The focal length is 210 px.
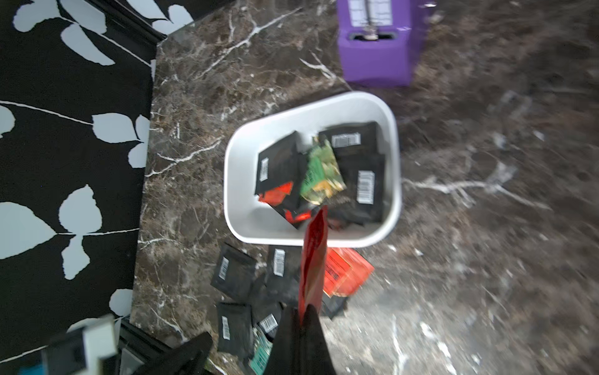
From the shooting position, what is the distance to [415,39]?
0.798ft

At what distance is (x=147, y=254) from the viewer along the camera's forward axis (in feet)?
1.716

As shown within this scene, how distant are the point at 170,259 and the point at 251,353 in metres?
0.272

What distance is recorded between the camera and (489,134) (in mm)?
233

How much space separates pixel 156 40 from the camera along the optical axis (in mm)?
584

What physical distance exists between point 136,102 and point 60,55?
148mm

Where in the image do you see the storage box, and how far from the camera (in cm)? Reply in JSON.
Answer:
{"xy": [238, 194], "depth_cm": 33.6}

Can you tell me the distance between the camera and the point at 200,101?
1.557ft

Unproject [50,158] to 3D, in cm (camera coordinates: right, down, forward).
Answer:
(-51.7, -6.7, 44.1)

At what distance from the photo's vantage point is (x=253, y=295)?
1.180 feet

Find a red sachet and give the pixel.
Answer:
(313, 253)

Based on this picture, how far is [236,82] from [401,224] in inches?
15.21

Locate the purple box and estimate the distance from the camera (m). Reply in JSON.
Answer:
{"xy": [375, 61], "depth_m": 0.253}

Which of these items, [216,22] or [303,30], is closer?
[303,30]

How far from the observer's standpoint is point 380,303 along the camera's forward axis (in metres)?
0.270

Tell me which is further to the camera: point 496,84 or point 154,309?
point 154,309

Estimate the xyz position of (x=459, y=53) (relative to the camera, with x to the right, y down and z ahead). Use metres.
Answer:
(0.197, -0.156, 0.252)

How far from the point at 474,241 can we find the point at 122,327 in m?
0.774

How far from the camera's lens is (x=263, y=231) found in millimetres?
328

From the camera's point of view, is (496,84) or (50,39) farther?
(50,39)
